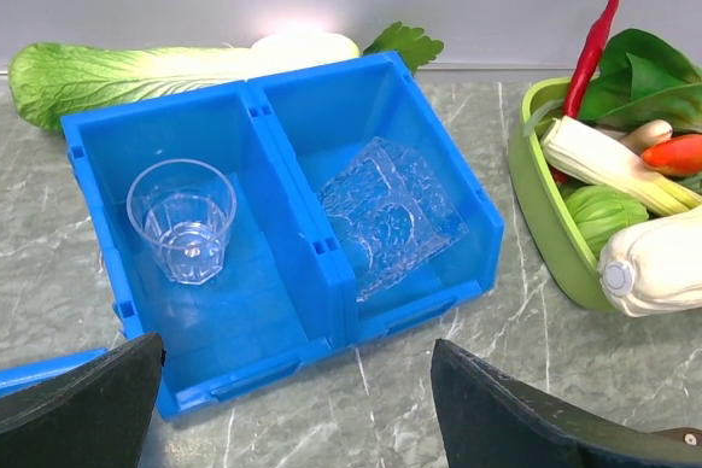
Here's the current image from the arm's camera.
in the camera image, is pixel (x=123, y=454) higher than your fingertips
nope
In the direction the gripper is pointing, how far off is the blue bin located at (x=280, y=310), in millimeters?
189 millimeters
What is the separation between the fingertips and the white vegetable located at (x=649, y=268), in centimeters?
34.3 centimeters
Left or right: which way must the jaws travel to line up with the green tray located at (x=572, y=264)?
right
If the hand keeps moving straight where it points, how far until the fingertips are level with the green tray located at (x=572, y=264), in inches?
9.4 inches
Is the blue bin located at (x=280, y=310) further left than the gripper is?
yep
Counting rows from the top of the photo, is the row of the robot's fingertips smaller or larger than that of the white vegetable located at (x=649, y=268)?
larger
